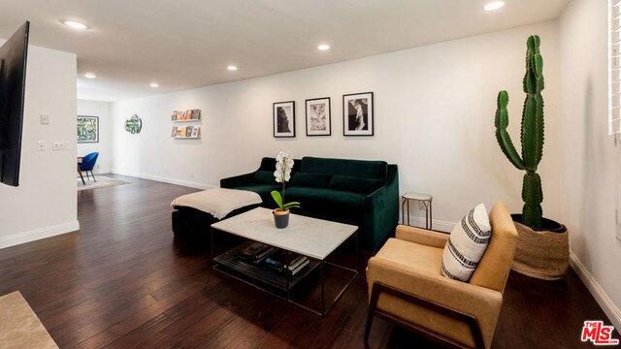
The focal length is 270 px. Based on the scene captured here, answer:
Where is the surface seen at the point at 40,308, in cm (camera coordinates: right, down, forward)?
(-199, 99, 196)

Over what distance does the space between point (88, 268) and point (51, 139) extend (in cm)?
196

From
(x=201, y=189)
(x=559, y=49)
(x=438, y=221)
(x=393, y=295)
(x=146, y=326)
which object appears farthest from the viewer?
(x=201, y=189)

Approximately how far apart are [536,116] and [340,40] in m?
2.19

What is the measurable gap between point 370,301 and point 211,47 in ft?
11.6

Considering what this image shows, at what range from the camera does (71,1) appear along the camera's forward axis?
2318mm

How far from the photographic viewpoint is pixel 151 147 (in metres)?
7.49

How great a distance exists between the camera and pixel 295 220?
2.57 metres

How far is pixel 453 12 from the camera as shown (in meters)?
2.60

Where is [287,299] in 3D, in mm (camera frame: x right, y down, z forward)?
(-173, 946, 2025)

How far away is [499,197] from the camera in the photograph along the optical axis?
318 cm

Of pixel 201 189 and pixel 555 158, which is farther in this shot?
pixel 201 189

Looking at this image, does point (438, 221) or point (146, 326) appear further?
point (438, 221)

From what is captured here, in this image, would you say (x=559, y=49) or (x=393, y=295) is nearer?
(x=393, y=295)

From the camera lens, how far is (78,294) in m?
2.15

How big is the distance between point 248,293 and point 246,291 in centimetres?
4

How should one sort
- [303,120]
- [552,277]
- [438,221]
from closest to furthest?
[552,277] → [438,221] → [303,120]

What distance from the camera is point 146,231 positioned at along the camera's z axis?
3559mm

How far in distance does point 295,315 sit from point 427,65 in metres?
3.35

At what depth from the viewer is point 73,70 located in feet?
11.7

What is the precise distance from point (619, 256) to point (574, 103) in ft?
4.74

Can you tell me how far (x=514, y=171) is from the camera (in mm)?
3084

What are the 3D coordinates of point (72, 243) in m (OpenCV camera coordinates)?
(-2.82, 0.82, 3.16)
